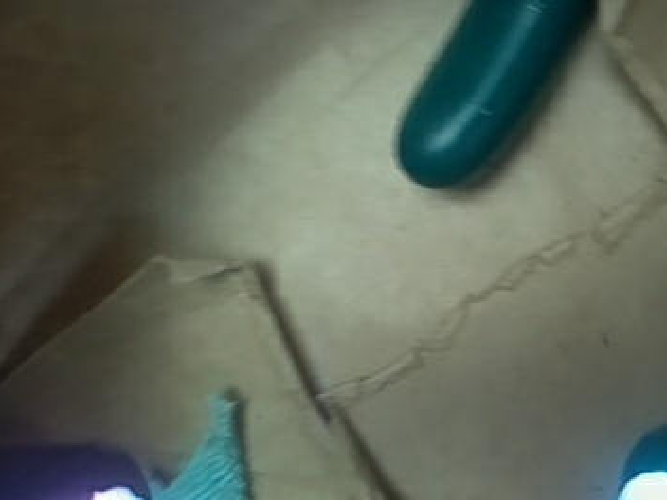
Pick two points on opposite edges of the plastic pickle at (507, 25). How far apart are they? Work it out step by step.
Physical size ≈ 2.3 cm
Opposite edges: (468, 5), (566, 55)
Size in pixels = √((566 - 468)² + (55 - 5)²) = 110 px
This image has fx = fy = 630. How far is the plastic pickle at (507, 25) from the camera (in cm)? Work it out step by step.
Depth = focal length · physical size / size in pixels = 630 · 2.3 / 110 = 13.2 cm
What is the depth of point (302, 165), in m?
0.153
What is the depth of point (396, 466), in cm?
15.1
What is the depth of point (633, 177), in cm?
13.8
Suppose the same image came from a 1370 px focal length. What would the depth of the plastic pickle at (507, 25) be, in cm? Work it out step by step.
Depth = focal length · physical size / size in pixels = 1370 · 2.3 / 110 = 28.6 cm
